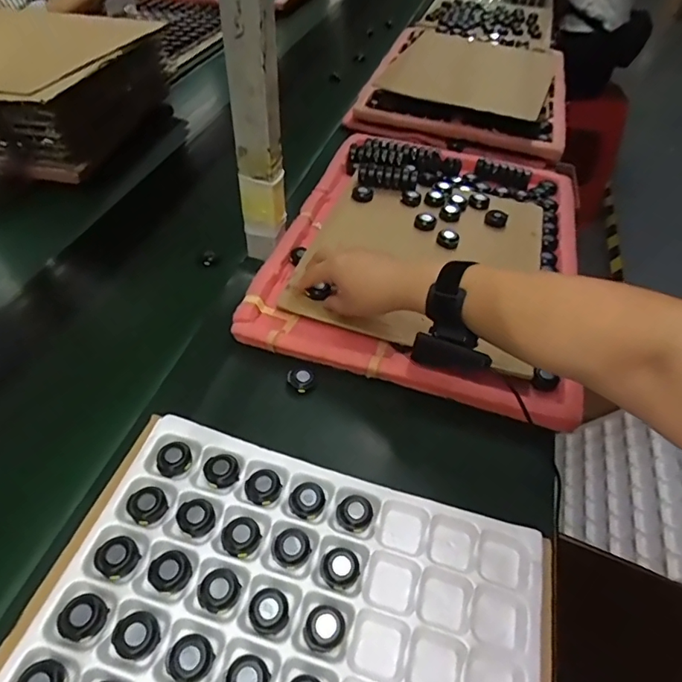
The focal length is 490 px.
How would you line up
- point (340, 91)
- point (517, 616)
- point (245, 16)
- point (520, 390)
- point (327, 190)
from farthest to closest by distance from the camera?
point (340, 91), point (327, 190), point (520, 390), point (245, 16), point (517, 616)

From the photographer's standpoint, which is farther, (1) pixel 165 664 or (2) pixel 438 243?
(2) pixel 438 243

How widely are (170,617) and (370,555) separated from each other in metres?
0.16

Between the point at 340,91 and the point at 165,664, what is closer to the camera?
the point at 165,664

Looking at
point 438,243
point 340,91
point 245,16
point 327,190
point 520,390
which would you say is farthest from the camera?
point 340,91

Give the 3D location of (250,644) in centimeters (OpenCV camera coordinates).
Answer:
(-6.5, 21.6, 34.9)

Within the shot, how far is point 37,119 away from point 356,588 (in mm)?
742

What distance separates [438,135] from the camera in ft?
2.90

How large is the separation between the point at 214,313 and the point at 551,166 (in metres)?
0.66

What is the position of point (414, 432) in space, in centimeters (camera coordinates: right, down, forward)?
(7.6, 9.4, 50.6)

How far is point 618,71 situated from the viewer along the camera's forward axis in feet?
5.72

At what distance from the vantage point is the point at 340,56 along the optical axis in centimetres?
144.9

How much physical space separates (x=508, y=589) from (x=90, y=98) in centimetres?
86.0

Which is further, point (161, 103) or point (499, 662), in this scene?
point (161, 103)

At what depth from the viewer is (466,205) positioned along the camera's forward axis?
28.56 inches

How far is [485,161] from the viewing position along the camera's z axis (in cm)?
81.2

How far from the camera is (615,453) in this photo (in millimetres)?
913

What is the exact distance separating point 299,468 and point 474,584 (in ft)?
0.56

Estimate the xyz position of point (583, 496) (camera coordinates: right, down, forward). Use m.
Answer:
(0.452, 0.290, 0.912)

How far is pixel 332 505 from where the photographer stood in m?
0.43

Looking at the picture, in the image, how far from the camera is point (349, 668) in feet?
1.12

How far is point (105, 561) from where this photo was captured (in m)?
0.37

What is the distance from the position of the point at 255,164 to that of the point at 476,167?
1.404ft
